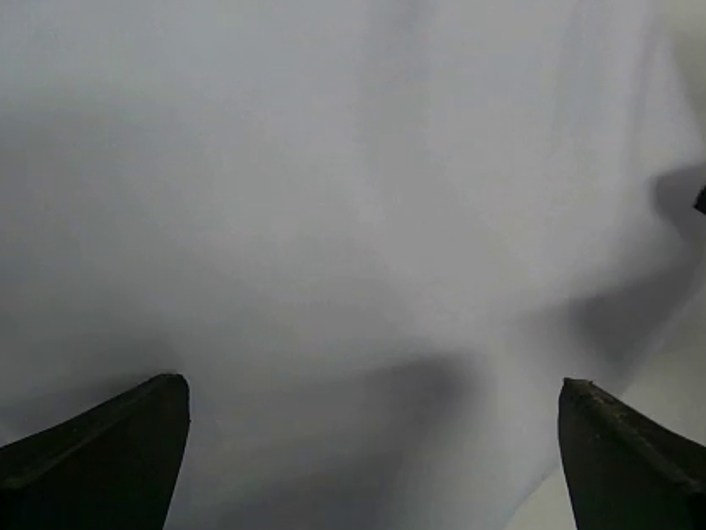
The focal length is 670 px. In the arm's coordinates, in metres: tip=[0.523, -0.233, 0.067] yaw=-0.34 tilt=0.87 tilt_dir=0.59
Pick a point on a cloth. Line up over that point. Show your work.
Cloth: pixel (356, 166)
Where the gripper would land: (265, 338)
Error right in the picture ≈ 0.031 m
Error up in the picture ≈ 0.049 m
Picture right, in the arm's axes = (cos(yaw), sin(yaw)) = (cos(-0.34), sin(-0.34)) = (0.943, -0.333)
Picture up, in the arm's axes = (-sin(yaw), cos(yaw)) = (0.333, 0.943)
Move = error right · picture right + error up · picture up = 0.031 · (0.943, -0.333) + 0.049 · (0.333, 0.943) = (0.046, 0.036) m
Goal = tip + move = (0.523, -0.233) + (0.046, 0.036) = (0.569, -0.197) m
Distance to move = √(0.046² + 0.036²) = 0.058 m
Lined up already (within 0.02 m)? 0.058 ≥ 0.02, so no
